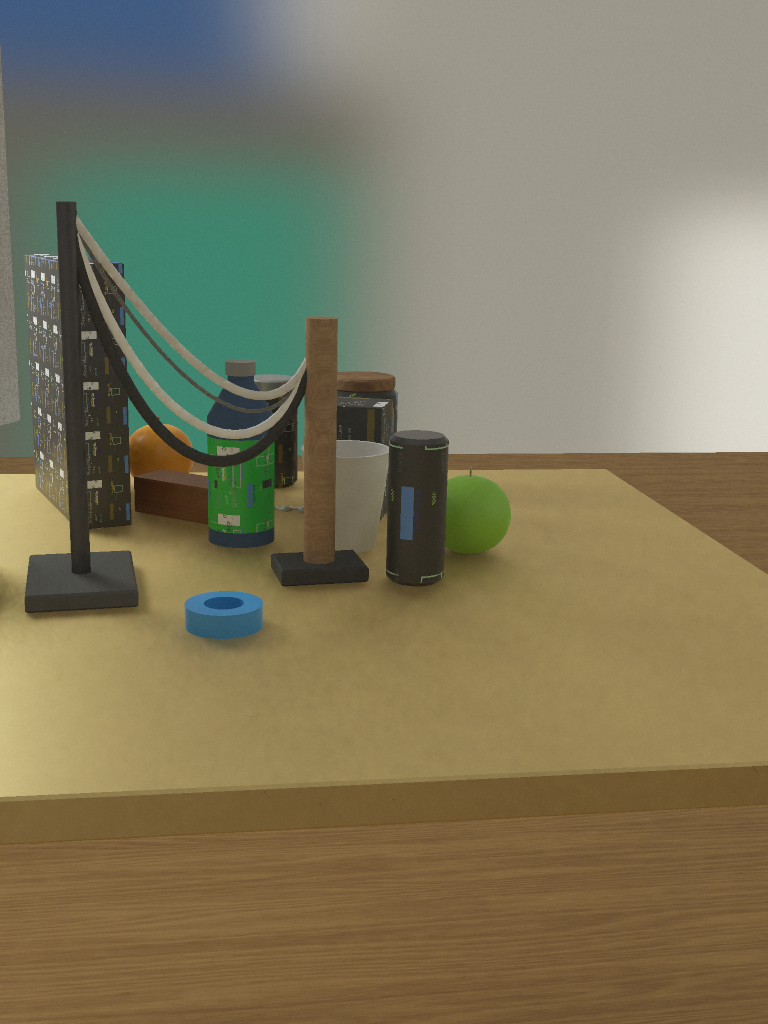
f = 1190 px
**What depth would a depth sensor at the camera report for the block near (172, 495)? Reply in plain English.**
The block near (172, 495) sits about 127.3 centimetres away.

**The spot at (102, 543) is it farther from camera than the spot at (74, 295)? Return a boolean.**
True

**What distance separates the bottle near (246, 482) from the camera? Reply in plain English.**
About 115.8 centimetres from the camera.

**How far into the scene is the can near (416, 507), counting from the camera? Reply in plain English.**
Estimated at 104.4 centimetres.

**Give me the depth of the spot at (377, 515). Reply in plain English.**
Approximately 117.0 centimetres.

